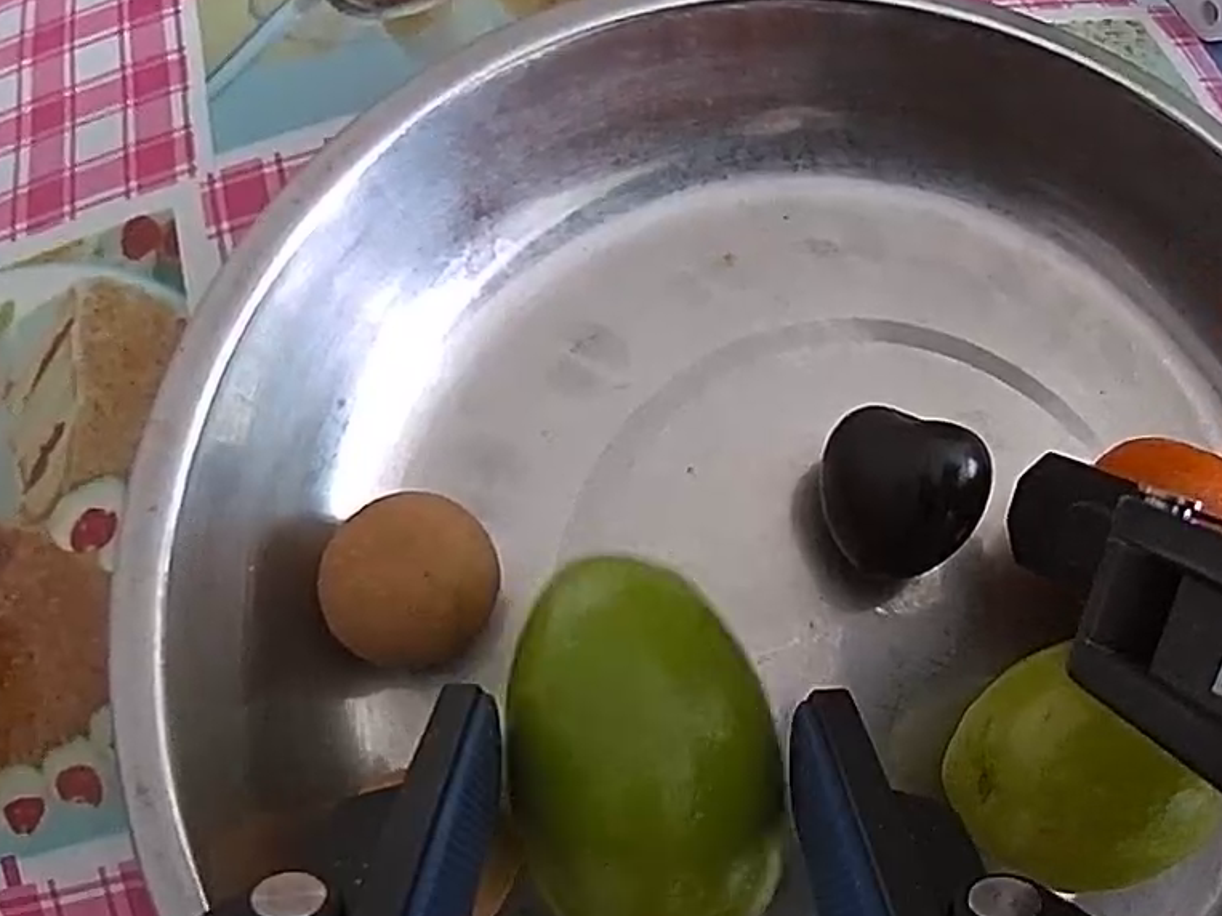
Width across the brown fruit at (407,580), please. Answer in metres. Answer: 0.026 m.
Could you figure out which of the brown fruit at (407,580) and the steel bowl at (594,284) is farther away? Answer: The steel bowl.
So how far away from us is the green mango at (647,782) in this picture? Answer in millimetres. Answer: 112 mm.
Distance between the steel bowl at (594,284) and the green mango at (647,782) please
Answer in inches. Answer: 3.7 in.
